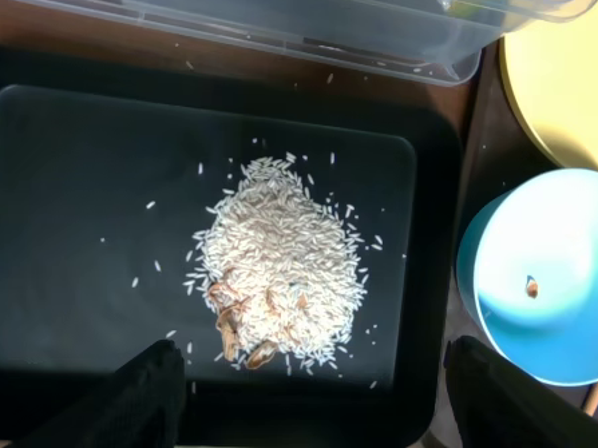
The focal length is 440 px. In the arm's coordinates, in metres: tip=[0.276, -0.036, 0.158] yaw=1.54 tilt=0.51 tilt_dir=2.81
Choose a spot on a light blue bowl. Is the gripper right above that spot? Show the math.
Light blue bowl: pixel (567, 233)
Going straight down, the gripper lands at: (263, 273)
Gap right in the picture ≈ 0.193 m
Gap up in the picture ≈ 0.024 m
Picture right, in the arm's axes = (cos(yaw), sin(yaw)) = (cos(1.54), sin(1.54)) = (0.031, 1.000)
Picture up, in the arm's axes = (-sin(yaw), cos(yaw)) = (-1.000, 0.031)
Move = gap right · picture right + gap up · picture up = 0.193 · (0.031, 1.000) + 0.024 · (-1.000, 0.031) = (-0.018, 0.194) m
Target = tip + move = (0.276, -0.036) + (-0.018, 0.194) = (0.258, 0.158) m
Length of the move = √((-0.018)² + 0.194²) = 0.195 m
Lined up (within 0.02 m)? 0.195 ≥ 0.02, so no
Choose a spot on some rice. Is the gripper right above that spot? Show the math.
Rice: pixel (278, 245)
Going straight down, the gripper lands at: (263, 273)
Gap right in the picture ≈ 0.008 m
Gap up in the picture ≈ 0.016 m
Picture right, in the arm's axes = (cos(yaw), sin(yaw)) = (cos(1.54), sin(1.54)) = (0.031, 1.000)
Picture up, in the arm's axes = (-sin(yaw), cos(yaw)) = (-1.000, 0.031)
Move = gap right · picture right + gap up · picture up = 0.008 · (0.031, 1.000) + 0.016 · (-1.000, 0.031) = (-0.016, 0.008) m
Target = tip + move = (0.276, -0.036) + (-0.016, 0.008) = (0.260, -0.028) m
Length of the move = √((-0.016)² + 0.008²) = 0.018 m
Lined up (within 0.02 m)? 0.018 < 0.02, so yes
